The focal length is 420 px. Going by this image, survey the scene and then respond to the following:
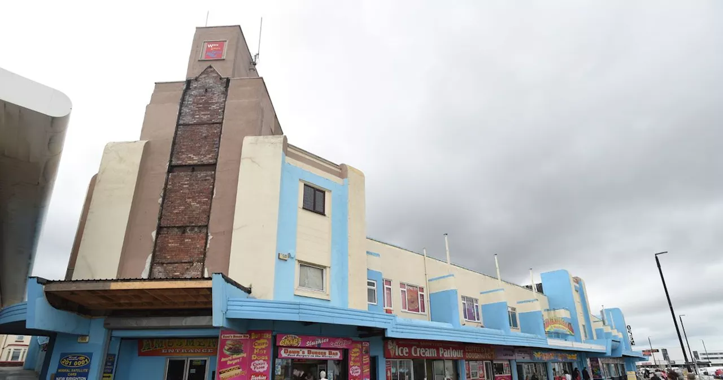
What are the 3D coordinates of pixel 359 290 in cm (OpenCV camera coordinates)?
(-8, 389, 1605)

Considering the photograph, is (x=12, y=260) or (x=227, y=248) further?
(x=12, y=260)

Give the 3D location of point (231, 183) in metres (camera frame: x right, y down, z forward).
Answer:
(-4.82, -0.24, 15.38)

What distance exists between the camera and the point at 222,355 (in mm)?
11969

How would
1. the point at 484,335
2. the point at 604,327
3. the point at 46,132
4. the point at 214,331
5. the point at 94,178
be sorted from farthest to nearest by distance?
the point at 604,327
the point at 484,335
the point at 94,178
the point at 214,331
the point at 46,132

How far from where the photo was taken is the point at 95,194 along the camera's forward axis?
15219 millimetres

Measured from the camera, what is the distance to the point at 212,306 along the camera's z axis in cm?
1244

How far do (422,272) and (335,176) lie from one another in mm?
9022

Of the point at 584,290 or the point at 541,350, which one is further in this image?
the point at 584,290

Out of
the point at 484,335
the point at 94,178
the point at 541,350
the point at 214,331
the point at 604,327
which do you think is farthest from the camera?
the point at 604,327

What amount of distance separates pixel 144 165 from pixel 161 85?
402 cm

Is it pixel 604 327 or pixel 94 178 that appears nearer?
pixel 94 178

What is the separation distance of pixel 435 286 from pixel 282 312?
12917 millimetres

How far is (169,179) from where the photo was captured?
15750mm

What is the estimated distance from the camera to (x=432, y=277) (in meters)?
23.9

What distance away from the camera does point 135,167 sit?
51.1ft

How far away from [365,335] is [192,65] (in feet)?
45.1

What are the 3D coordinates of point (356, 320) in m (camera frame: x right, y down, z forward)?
(-0.17, 4.25, 13.52)

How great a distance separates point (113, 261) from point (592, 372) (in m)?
37.9

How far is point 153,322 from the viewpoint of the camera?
12938mm

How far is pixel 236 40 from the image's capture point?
62.9 ft

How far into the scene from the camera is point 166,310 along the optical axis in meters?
13.2

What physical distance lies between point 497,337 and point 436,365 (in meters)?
3.35
